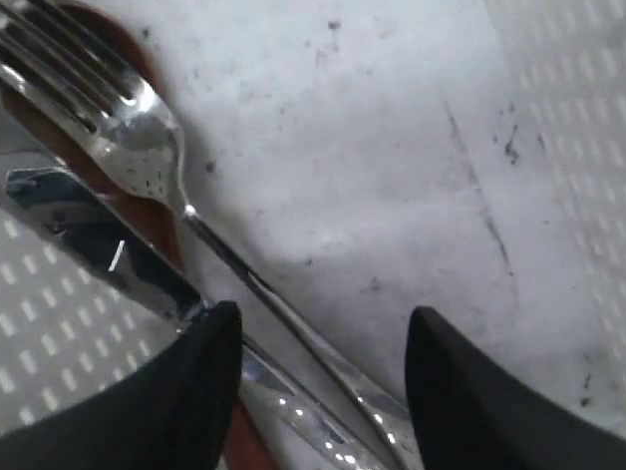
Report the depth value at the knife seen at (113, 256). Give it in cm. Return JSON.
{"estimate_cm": 12}
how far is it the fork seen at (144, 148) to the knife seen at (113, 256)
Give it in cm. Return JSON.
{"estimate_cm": 4}
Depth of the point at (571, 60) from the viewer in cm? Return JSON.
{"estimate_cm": 14}
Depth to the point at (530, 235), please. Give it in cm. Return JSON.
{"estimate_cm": 15}
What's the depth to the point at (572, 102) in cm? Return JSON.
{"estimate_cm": 14}
